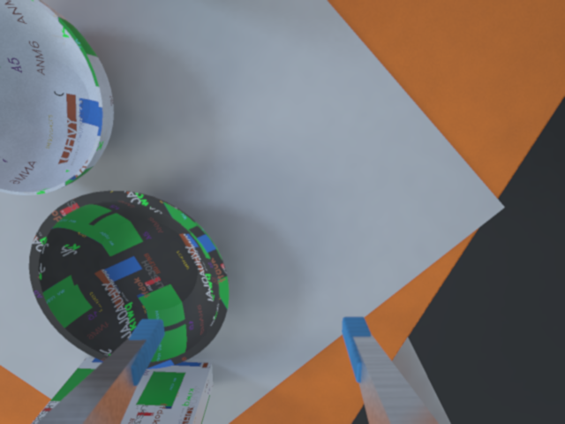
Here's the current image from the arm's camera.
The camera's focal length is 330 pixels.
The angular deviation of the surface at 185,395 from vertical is 0°.
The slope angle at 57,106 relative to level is 0°.
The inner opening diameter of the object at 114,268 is 9 cm.
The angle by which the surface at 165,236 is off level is 0°.
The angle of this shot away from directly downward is 18°.
